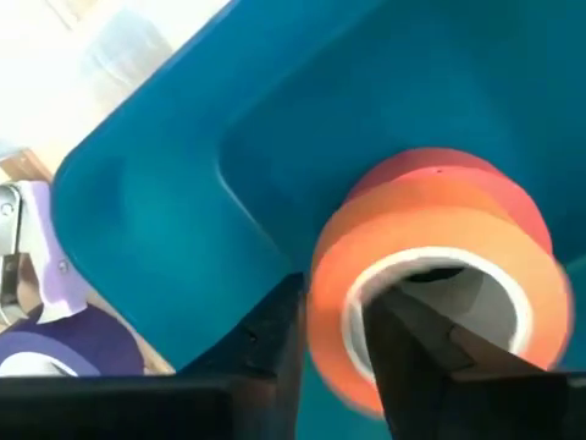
Which image half, left or right, should the arm drop a lid in so it shares a side with the part of the teal bin at [183, 159]? -> Left
Would the orange-red tape roll at [438, 264] be cut away before the middle if you cropped the photo bit by bit from its left side? -> No
If the camera panned right, would the teal bin at [183, 159]'s distance from the centre of the view grow? -> Yes
